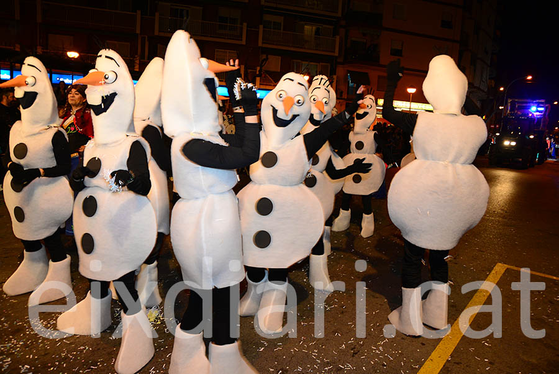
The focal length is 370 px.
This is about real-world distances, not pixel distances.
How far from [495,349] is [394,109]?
2024mm

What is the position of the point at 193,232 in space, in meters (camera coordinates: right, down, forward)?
(-0.49, 0.26, 2.13)

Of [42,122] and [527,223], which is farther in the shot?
[527,223]

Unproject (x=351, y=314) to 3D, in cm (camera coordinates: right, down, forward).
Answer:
(64, 112, 329)

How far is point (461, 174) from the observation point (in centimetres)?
285

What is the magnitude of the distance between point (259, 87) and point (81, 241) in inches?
768

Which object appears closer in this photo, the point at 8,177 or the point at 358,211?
the point at 8,177

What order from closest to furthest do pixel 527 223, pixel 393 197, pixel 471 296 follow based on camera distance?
pixel 393 197 → pixel 471 296 → pixel 527 223

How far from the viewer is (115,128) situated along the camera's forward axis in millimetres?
2512

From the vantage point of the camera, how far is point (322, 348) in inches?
110

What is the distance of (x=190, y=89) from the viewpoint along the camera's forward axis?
6.93 feet

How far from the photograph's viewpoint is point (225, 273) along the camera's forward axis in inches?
86.3

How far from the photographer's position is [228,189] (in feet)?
7.36

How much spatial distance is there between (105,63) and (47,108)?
1.06 m

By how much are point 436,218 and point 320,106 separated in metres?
1.38

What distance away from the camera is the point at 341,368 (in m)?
2.58

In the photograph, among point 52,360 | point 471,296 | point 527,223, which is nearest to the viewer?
point 52,360

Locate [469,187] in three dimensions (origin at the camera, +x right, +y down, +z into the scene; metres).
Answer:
(1.44, 0.00, 2.84)

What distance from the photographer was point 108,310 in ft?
9.34

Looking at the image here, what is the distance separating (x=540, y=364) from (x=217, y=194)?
8.54 feet

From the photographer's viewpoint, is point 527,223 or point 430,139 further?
point 527,223

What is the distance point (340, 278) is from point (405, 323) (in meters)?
1.10

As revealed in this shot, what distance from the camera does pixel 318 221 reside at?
9.98 feet
